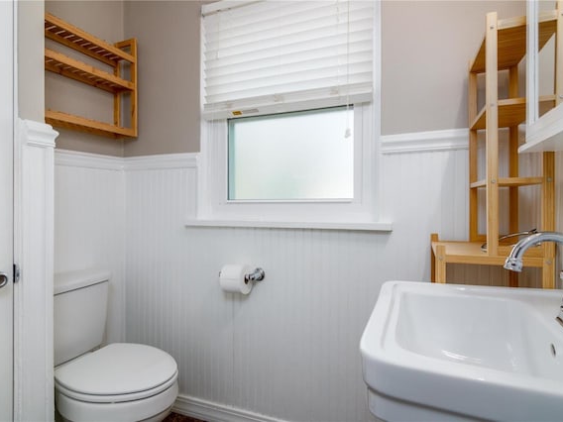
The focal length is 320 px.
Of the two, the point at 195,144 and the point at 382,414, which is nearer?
the point at 382,414

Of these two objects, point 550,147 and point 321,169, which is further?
point 321,169

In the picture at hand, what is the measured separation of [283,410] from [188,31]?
6.26ft

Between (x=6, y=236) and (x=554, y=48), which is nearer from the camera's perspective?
(x=554, y=48)

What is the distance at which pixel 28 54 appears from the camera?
110cm

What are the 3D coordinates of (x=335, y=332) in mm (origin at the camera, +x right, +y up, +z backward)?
(231, -518, -1348)

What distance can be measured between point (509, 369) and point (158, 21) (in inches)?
81.6

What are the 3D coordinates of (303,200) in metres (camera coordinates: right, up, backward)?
(0.11, 0.05, -1.49)

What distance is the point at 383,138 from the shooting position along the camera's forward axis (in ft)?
4.17

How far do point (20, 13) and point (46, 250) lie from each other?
31.4 inches

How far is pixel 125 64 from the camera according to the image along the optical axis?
1794 mm

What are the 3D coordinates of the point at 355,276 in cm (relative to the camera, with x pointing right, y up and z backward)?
(31, -27, -131)

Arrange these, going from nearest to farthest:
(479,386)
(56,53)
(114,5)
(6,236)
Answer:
(479,386) < (6,236) < (56,53) < (114,5)

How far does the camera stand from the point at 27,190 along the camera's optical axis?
42.6 inches

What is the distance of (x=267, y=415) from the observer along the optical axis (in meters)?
1.48

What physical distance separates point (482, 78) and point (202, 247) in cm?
140

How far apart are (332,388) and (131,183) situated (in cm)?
147

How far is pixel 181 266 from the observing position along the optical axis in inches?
66.0

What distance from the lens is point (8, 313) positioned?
40.9 inches

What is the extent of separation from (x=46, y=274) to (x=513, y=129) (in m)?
1.70

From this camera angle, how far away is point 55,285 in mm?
1328

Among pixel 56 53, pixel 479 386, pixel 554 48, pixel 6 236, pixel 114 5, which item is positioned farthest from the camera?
pixel 114 5

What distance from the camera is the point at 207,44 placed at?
163 cm
